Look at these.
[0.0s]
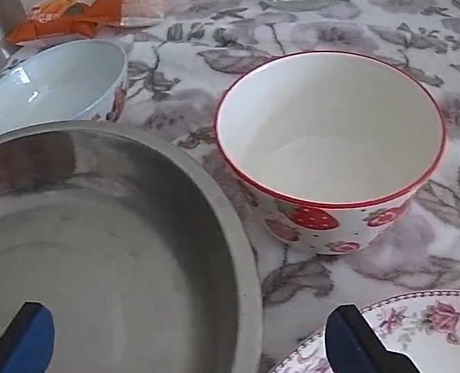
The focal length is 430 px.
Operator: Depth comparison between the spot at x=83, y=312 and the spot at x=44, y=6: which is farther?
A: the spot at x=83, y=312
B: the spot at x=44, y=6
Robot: B
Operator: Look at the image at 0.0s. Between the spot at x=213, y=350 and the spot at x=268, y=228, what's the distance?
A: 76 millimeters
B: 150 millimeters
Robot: A
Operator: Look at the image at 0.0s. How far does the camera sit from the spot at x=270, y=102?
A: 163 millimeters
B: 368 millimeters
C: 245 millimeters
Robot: C
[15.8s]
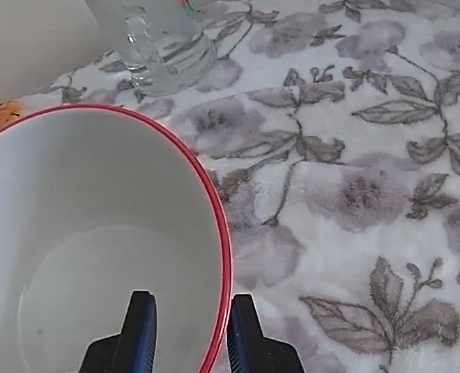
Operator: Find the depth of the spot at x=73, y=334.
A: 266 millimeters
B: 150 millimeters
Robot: B
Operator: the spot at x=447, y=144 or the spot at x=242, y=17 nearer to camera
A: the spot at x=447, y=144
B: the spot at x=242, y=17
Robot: A
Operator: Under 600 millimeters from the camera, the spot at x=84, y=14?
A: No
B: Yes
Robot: B
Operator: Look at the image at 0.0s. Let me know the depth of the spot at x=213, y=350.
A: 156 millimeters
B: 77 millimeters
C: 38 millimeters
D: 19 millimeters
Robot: A
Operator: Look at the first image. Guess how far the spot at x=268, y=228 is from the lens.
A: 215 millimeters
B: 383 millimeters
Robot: A
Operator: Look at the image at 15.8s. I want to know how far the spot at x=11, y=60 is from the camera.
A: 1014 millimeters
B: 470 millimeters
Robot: B
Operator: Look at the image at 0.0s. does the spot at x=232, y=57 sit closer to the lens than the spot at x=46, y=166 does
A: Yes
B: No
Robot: B
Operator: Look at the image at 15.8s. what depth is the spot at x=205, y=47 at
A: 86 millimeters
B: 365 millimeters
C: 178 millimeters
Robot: B
